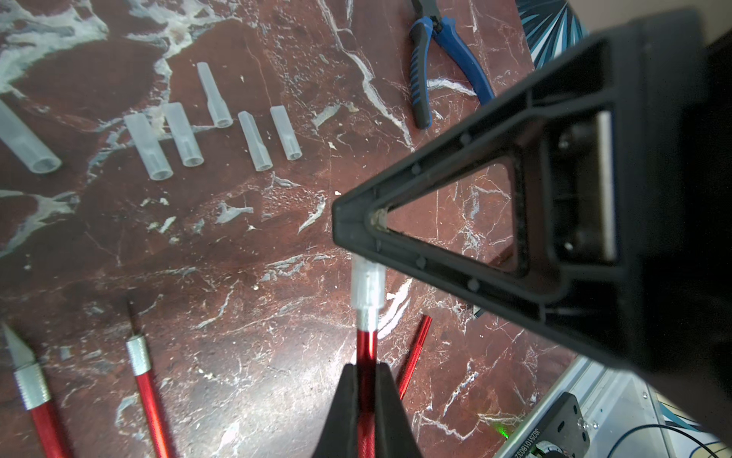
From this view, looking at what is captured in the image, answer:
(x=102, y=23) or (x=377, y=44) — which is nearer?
(x=102, y=23)

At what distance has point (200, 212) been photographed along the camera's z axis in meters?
0.18

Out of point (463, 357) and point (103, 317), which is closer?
point (103, 317)

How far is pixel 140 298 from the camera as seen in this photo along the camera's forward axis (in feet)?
0.53

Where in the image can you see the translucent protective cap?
[368, 286]

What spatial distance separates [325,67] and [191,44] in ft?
0.34

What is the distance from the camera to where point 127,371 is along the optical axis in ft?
0.51

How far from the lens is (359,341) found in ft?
0.29

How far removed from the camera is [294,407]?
192mm

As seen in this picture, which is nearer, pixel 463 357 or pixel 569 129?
pixel 569 129

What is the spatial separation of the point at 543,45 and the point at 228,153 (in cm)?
51.2

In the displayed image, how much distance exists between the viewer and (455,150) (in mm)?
72

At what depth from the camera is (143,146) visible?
0.530 feet

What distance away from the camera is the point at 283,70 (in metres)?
0.22

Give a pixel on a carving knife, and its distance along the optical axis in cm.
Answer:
[366,345], 8.9 cm

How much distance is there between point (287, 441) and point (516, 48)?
515 millimetres

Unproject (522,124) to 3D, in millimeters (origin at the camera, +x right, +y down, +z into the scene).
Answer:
(37, -23, 60)

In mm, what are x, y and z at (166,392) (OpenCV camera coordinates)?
(-125, 97, 161)

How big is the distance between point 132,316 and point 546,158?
221 mm
